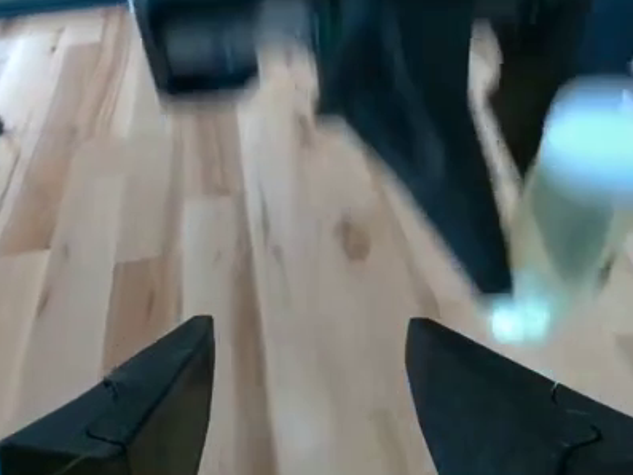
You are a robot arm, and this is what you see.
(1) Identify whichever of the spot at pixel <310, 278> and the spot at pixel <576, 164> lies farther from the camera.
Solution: the spot at pixel <310, 278>
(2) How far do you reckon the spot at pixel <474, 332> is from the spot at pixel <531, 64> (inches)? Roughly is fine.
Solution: 7 inches
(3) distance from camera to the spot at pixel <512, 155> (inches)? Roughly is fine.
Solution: 6 inches
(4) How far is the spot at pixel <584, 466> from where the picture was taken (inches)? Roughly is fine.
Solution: 2 inches
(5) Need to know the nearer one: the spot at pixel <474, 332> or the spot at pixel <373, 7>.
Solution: the spot at pixel <373, 7>
